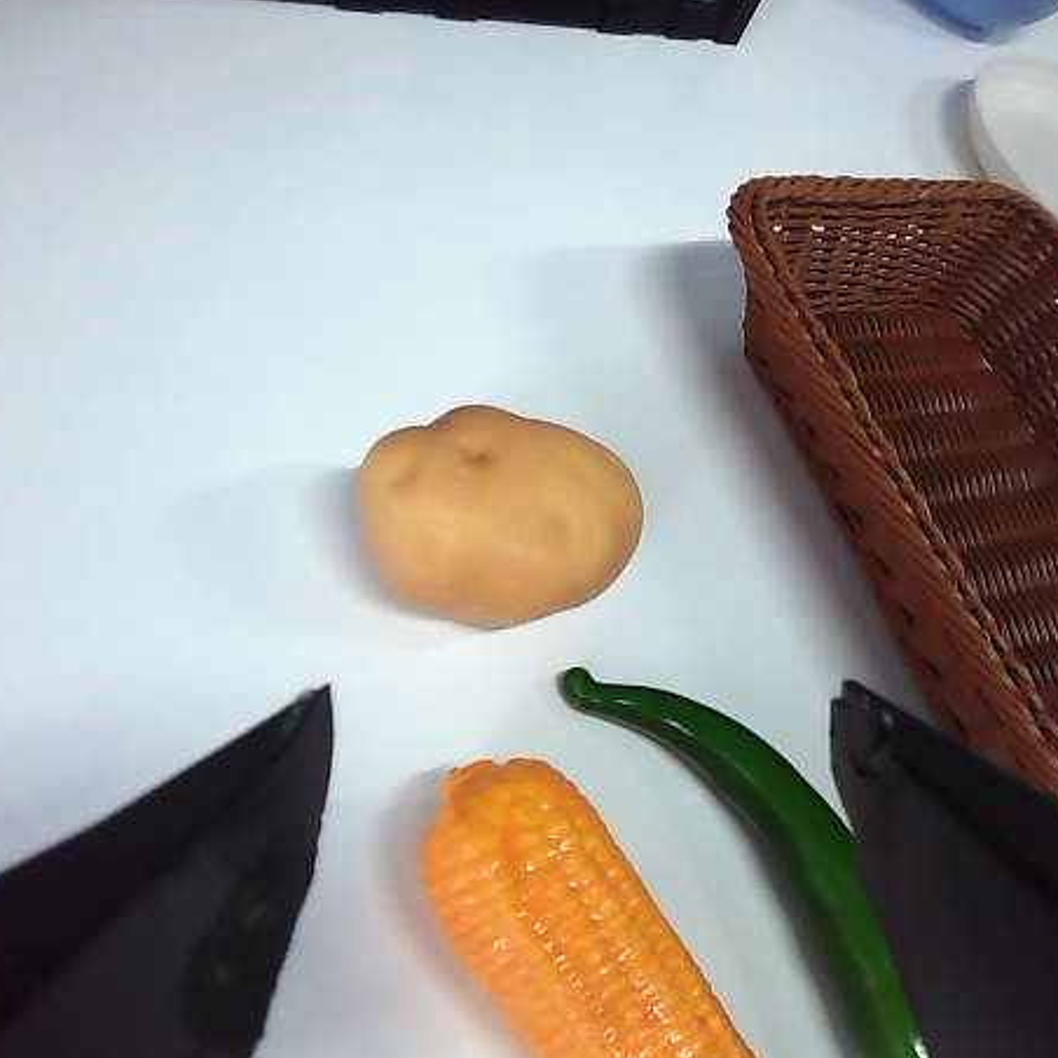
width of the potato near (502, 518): 8.3 cm
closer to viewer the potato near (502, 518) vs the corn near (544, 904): The corn
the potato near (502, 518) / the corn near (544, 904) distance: 10.4 cm
